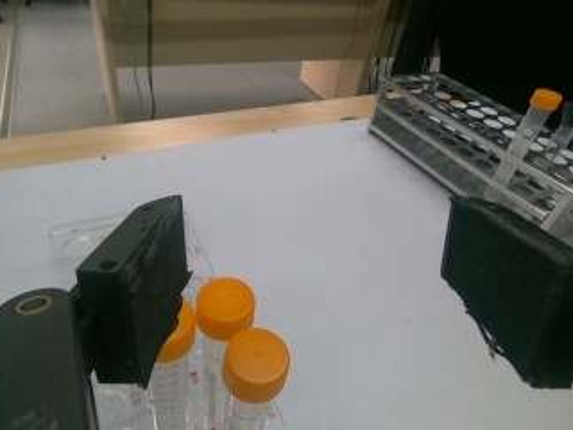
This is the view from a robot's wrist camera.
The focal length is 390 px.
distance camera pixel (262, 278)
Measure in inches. Pixel (262, 278) lies at roughly 11.9 in from the camera.
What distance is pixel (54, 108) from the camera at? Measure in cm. Measured from the camera, pixel (54, 108) is 178.7 cm away.
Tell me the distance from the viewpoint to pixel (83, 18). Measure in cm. Along the camera's viewing axis, pixel (83, 18) is 283.9 cm out.
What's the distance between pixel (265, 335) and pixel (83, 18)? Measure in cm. The Euclidean distance from pixel (265, 335) to pixel (83, 18) measures 345.0 cm.
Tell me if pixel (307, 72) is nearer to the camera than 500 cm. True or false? true
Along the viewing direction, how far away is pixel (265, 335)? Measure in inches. Pixel (265, 335) is at a depth of 5.0 in.
